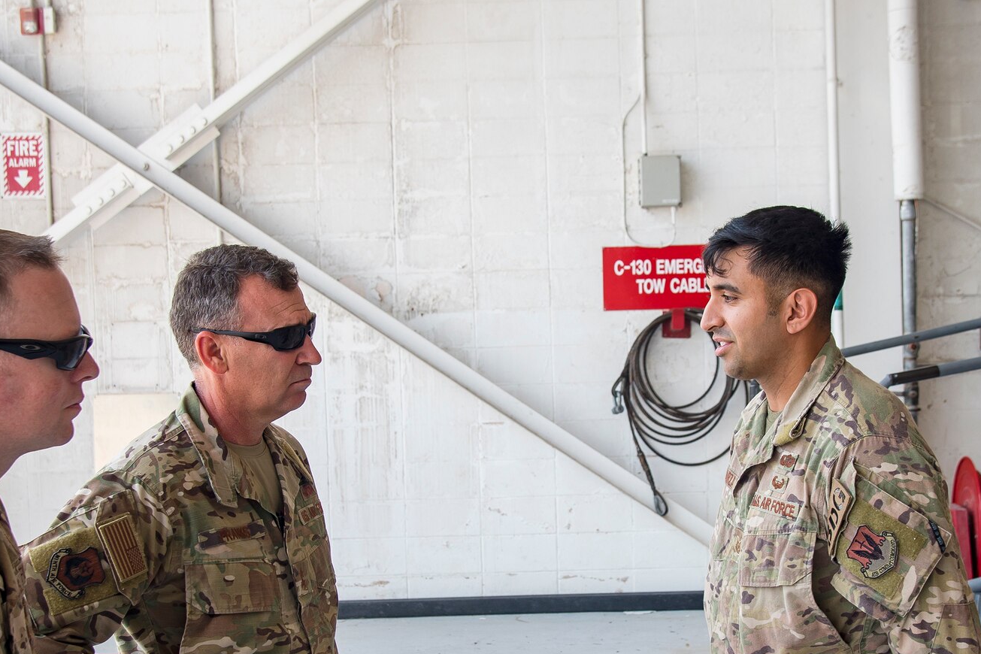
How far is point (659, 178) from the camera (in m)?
6.15
